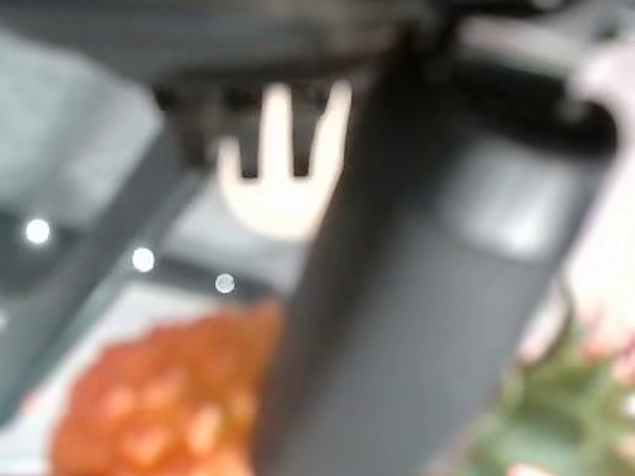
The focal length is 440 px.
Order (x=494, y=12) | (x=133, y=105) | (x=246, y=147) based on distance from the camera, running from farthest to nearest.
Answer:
(x=133, y=105)
(x=246, y=147)
(x=494, y=12)

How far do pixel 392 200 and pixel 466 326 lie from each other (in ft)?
0.075

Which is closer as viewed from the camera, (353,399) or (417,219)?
(417,219)

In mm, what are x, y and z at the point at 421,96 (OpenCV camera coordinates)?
(14, -19, 61)

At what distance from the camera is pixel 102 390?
0.462 ft

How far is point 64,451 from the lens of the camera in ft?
0.446

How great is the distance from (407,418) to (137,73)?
0.077m

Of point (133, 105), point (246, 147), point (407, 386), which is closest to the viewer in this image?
point (407, 386)

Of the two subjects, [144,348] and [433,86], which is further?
[144,348]

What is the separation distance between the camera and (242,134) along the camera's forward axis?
12.5 centimetres

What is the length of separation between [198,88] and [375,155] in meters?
0.034

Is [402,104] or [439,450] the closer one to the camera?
[402,104]

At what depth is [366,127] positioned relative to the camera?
6.8cm

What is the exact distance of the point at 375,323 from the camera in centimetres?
7.5

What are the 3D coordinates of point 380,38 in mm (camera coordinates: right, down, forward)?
(9, -28, 61)

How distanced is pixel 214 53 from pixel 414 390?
0.211ft

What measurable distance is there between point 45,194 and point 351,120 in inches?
11.97

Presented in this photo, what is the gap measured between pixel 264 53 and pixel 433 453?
0.272 ft

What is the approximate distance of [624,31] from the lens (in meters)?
0.064

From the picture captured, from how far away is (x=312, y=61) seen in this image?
2.59 inches

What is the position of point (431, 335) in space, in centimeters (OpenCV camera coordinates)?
(1.8, 1.5, 7.2)

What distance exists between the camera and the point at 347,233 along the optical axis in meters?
0.074

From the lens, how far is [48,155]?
0.931ft
